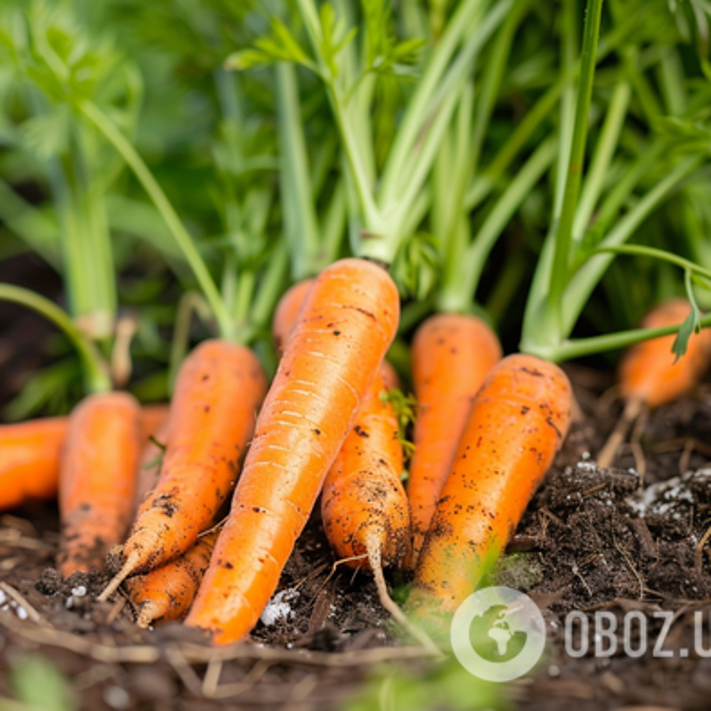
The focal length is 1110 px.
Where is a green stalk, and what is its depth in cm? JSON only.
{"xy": [574, 156], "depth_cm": 37.7}
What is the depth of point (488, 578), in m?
0.372
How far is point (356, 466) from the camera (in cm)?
39.3
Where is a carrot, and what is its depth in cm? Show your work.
Pixel: (298, 441)
Edges: (215, 639), (370, 264)
Apparent span = sqrt((370 - 215)^2 + (639 - 264)^2) = 406 px
True span ≈ 14.1 cm
Distance from the camera = focal length * true span / apparent span = 1110 * 14.1 / 406 = 38.5 cm
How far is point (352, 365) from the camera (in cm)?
39.3
